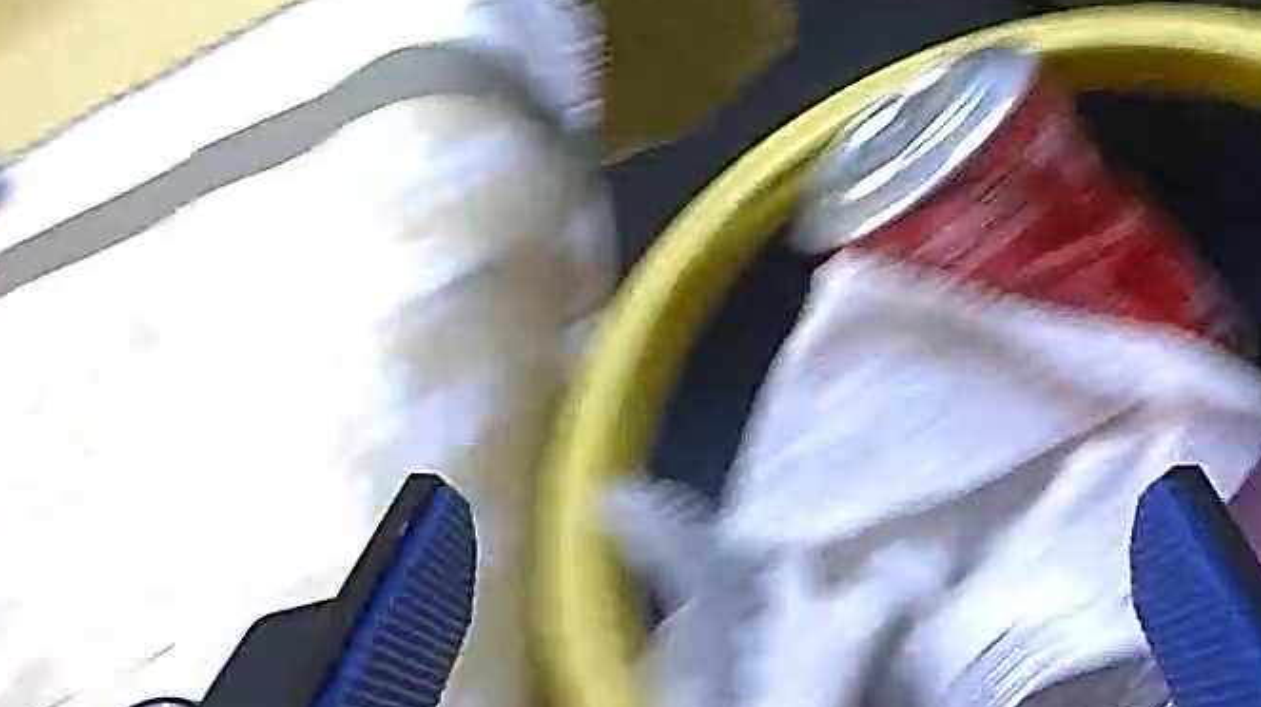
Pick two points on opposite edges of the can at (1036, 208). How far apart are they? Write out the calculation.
True size ≈ 4.6 cm
Endpoints: (1016, 298), (1064, 89)
Size in pixels = √((1064 − 1016)² + (298 − 89)²) = 214 px
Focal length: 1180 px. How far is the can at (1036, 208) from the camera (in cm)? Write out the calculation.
Distance from the camera = focal length × true size ÷ size in pixels = 1180 × 4.6 ÷ 214 = 25.4 cm
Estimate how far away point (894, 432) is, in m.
0.241
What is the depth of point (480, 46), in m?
0.301
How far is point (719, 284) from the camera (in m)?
0.284
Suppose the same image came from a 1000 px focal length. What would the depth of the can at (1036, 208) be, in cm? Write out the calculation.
Distance from the camera = focal length × true size ÷ size in pixels = 1000 × 4.6 ÷ 214 = 21.5 cm
